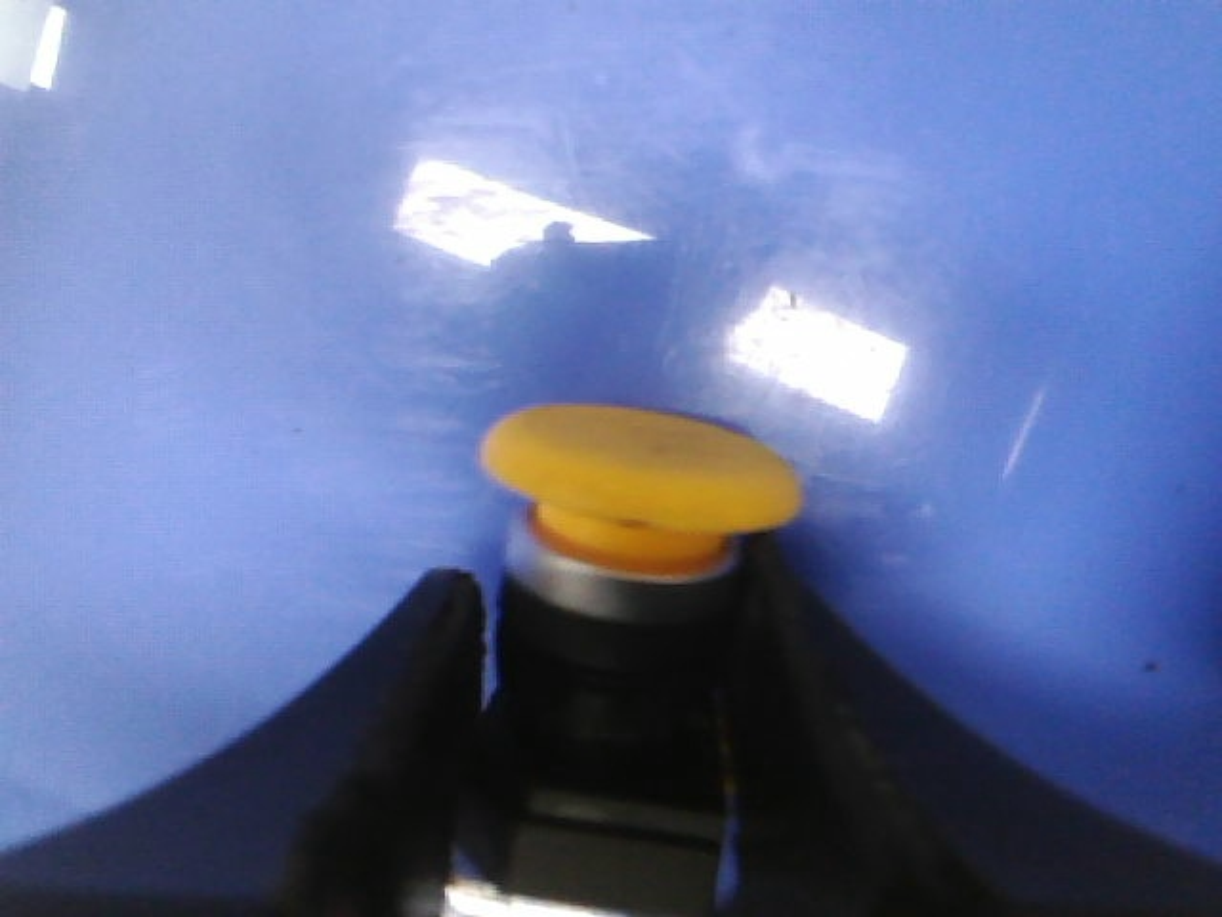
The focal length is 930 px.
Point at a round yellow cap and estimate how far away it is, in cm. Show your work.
Pixel: (646, 491)
Endpoints: (485, 468), (795, 512)
Span in the image = √((795 − 485)² + (512 − 468)²) = 313 px
Physical span ≈ 4.1 cm
Depth = focal length × physical span ÷ span in the image = 930 × 4.1 ÷ 313 = 12.2 cm
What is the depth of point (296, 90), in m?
0.129
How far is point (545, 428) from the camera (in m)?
0.126
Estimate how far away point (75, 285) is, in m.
0.133
